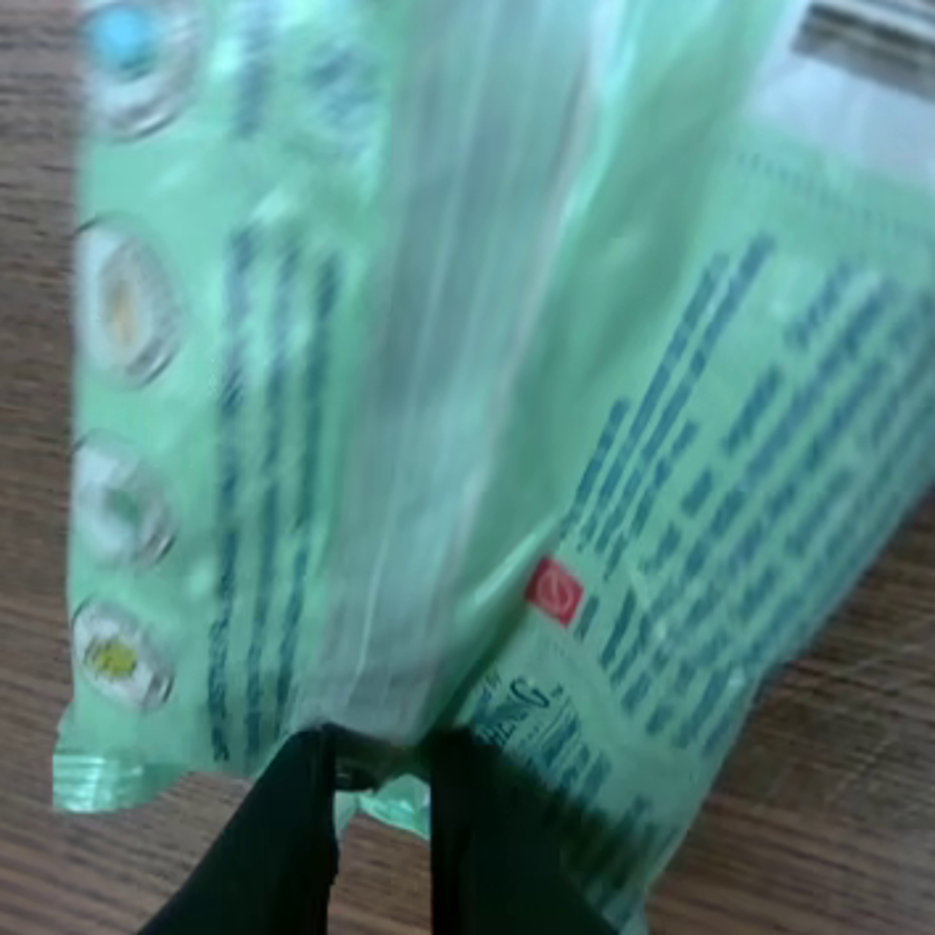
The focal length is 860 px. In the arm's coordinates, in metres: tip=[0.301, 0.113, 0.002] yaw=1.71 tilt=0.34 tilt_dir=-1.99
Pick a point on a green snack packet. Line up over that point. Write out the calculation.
Green snack packet: at (563, 474)
Going straight down, the gripper lands at: (386, 761)
Offset right in the image ≈ 0.017 m
Offset up in the image ≈ 0.034 m
Image right, in the arm's axes = (cos(yaw), sin(yaw)) = (cos(1.71), sin(1.71)) = (-0.139, 0.990)
Image up, in the arm's axes = (-sin(yaw), cos(yaw)) = (-0.990, -0.139)
Move = offset right · image right + offset up · image up = 0.017 · (-0.139, 0.990) + 0.034 · (-0.990, -0.139) = (-0.036, 0.012) m
Target = tip + move = (0.301, 0.113) + (-0.036, 0.012) = (0.265, 0.125) m
Length of the move = √((-0.036)² + 0.012²) = 0.038 m
Lined up already (within 0.02 m)? 0.038 ≥ 0.02, so no
